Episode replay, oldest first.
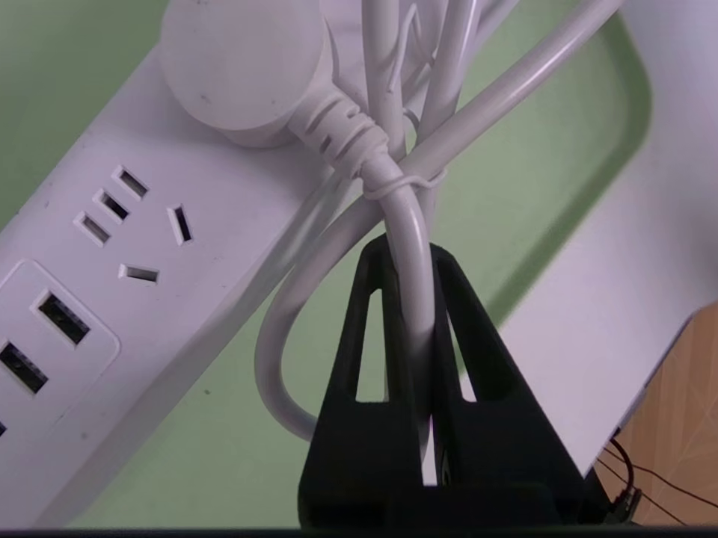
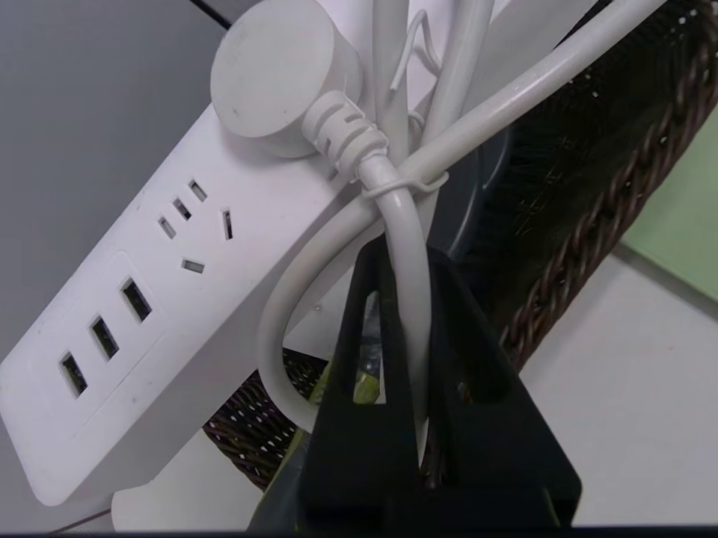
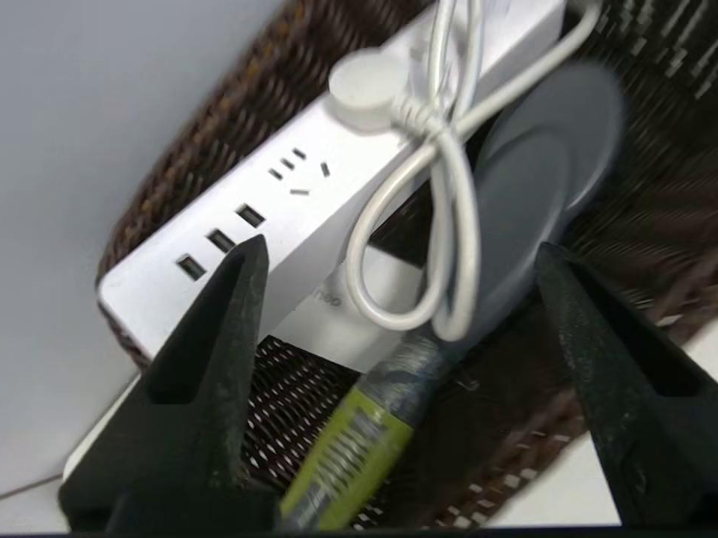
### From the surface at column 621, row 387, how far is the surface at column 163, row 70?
approximately 20.0 centimeters

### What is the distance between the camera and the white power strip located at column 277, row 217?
approximately 18.3 centimeters

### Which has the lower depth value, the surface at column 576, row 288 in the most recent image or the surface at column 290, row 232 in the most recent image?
the surface at column 576, row 288 in the most recent image

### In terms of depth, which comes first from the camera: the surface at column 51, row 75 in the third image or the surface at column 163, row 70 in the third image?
the surface at column 51, row 75 in the third image

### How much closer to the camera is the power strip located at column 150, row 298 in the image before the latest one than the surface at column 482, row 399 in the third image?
8.0 centimeters

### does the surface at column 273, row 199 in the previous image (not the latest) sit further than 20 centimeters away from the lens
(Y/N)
N

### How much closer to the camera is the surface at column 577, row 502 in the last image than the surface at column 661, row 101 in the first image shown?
5.9 centimeters

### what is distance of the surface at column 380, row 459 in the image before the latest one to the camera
approximately 6.7 centimeters

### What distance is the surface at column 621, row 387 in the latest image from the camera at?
approximately 8.3 centimeters

